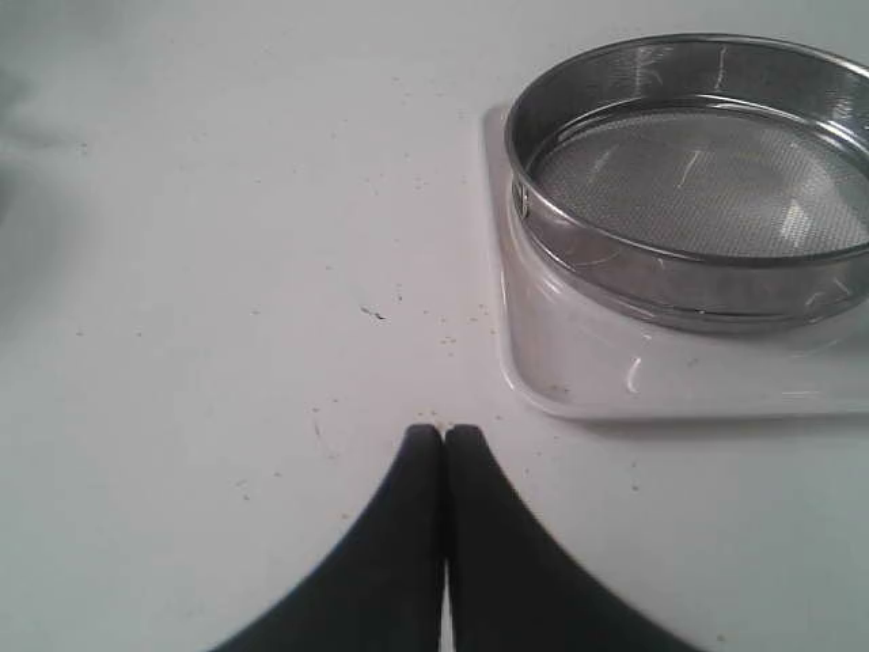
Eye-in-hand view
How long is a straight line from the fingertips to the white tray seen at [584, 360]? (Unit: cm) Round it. My estimate: 19 cm.
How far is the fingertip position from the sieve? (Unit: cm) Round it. About 33 cm straight-line.
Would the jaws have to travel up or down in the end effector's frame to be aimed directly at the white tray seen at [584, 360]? Go down.
